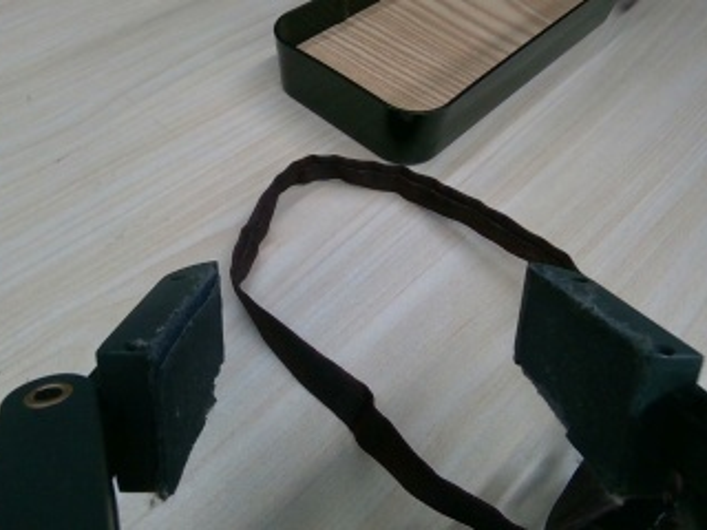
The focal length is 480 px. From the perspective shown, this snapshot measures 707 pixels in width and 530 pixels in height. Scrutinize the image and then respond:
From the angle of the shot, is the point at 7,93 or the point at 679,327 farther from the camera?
the point at 7,93

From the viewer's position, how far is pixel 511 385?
0.543 feet

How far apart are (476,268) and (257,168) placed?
104 millimetres

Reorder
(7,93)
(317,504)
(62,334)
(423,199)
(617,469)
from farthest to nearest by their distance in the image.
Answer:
1. (7,93)
2. (423,199)
3. (62,334)
4. (317,504)
5. (617,469)

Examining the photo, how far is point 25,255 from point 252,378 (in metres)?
0.108

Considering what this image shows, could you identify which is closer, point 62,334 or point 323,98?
point 62,334

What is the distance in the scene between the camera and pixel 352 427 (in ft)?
0.505

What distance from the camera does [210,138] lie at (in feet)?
0.731

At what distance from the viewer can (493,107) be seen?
0.241 metres

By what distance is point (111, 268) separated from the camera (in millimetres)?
182

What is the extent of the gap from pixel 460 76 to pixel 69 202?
0.634 ft

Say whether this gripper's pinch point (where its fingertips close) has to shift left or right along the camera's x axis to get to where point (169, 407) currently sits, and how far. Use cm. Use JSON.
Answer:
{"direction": "left", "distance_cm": 3.2}

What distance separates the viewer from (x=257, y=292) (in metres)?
0.180

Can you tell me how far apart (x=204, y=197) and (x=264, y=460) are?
4.41 inches

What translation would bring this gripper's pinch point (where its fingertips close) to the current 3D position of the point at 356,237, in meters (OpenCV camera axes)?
(-0.003, -0.018, 0.083)

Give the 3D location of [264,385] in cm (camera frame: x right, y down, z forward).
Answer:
(-3.0, 4.1, 16.0)

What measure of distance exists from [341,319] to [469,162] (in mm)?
100

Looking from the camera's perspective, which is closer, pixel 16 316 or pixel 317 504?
pixel 317 504

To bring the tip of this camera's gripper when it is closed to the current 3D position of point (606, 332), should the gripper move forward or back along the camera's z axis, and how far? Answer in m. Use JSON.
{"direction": "back", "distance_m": 0.035}

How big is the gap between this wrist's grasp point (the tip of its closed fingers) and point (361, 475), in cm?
6.7

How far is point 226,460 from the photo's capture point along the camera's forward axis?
14.7 cm

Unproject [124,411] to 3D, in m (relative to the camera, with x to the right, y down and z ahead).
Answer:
(-0.033, 0.021, 0.066)

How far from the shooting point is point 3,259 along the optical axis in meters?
0.181

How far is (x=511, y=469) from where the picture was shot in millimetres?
151

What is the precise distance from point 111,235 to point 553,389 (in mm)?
172

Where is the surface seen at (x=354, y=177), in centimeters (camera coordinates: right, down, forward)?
(0.0, -3.8, 21.0)

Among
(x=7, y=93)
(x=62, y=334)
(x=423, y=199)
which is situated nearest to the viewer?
(x=62, y=334)
